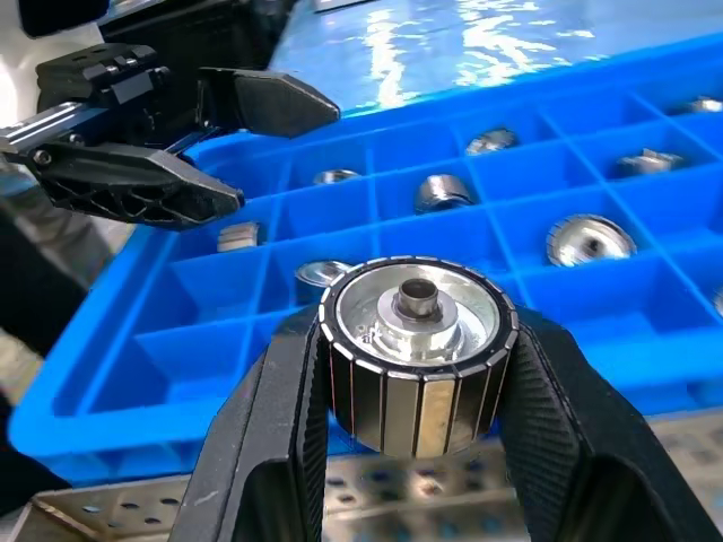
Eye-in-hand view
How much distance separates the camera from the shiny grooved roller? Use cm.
7.5
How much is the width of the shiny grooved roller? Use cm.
3.1
